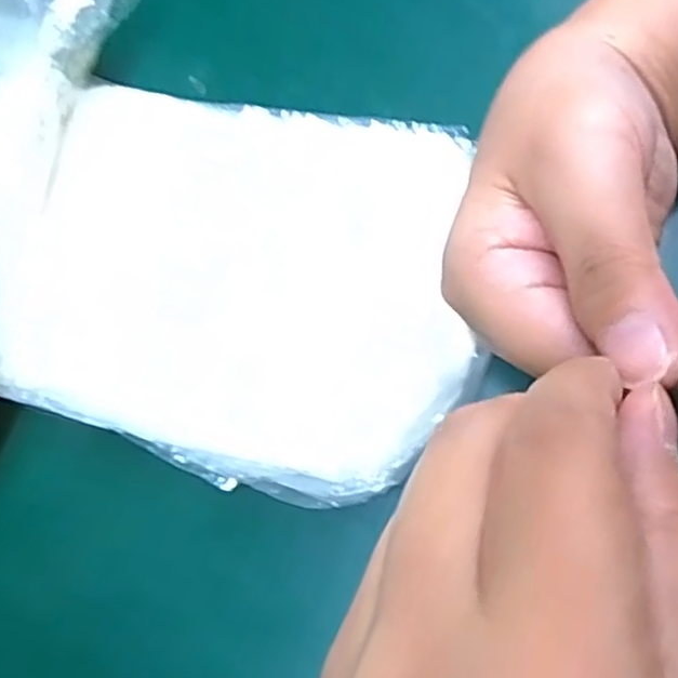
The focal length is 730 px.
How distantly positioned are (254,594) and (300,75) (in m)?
0.190

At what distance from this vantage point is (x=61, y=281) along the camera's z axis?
0.926 ft

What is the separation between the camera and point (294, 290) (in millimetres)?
263

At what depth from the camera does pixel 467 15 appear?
0.273 meters

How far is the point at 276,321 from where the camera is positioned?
26.1 centimetres

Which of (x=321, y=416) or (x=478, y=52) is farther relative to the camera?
(x=478, y=52)

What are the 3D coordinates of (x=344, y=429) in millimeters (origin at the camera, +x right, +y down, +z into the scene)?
(3, 29, 233)

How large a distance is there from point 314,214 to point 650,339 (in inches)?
5.91

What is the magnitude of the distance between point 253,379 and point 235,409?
12 mm

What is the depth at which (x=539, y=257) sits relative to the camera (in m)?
0.167

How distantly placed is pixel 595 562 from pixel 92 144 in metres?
0.250

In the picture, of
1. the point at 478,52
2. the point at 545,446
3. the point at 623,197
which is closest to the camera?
the point at 545,446

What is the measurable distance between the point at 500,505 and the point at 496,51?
0.694 ft

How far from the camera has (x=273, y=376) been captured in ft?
0.832

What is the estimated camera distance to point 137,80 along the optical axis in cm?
31.0

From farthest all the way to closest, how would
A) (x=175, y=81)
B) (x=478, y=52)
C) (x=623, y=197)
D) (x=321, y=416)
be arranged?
1. (x=175, y=81)
2. (x=478, y=52)
3. (x=321, y=416)
4. (x=623, y=197)

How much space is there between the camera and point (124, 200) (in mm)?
285

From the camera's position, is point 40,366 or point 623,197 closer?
point 623,197

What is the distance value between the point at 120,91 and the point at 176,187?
4.0cm

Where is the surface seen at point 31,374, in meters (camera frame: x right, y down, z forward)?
(-0.102, 0.012, 0.272)

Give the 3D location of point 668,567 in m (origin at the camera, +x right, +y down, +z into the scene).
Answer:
(0.056, 0.038, 0.115)

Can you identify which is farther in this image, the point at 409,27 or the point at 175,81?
the point at 175,81

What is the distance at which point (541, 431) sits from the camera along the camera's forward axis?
111mm
